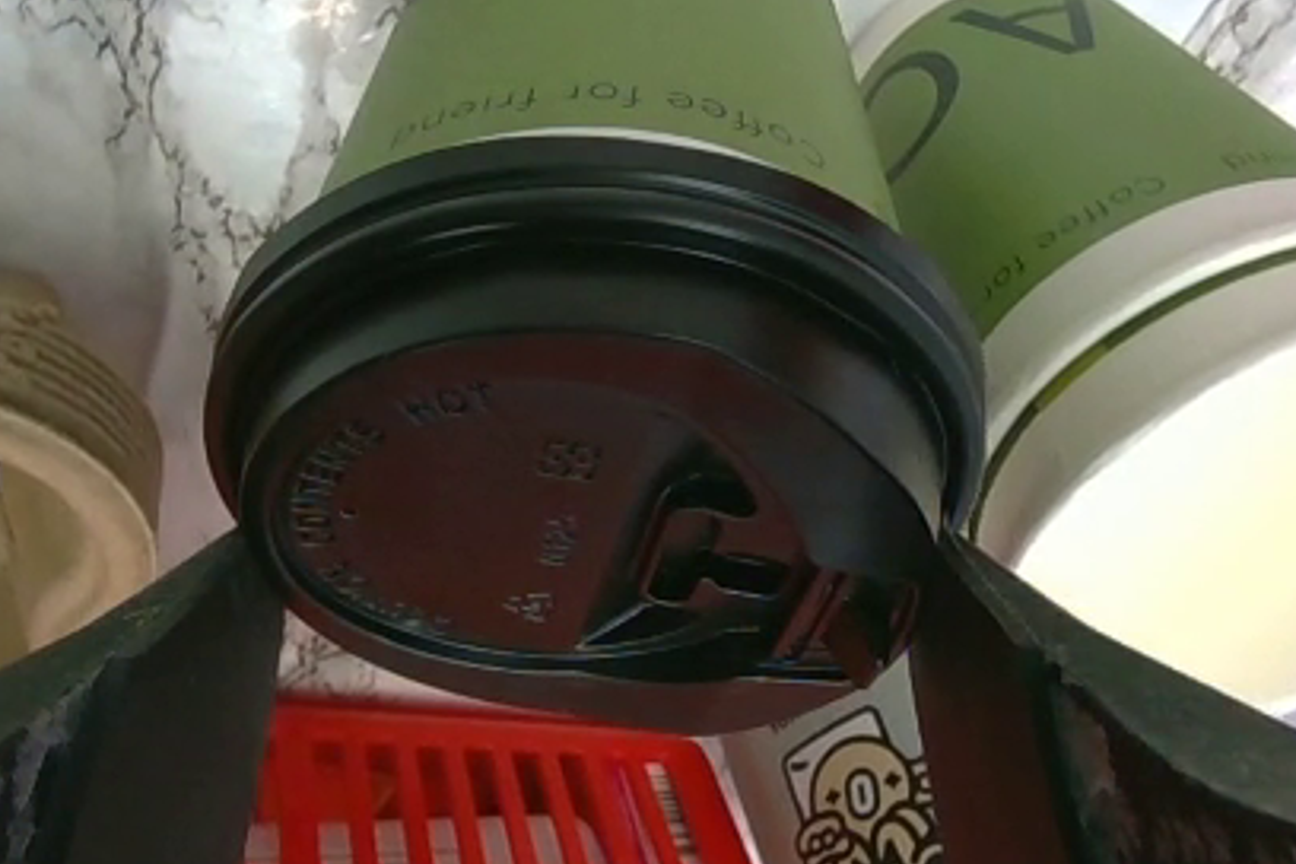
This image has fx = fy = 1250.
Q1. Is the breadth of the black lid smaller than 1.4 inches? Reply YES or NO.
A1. NO

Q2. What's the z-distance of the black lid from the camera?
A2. Approximately 4 inches

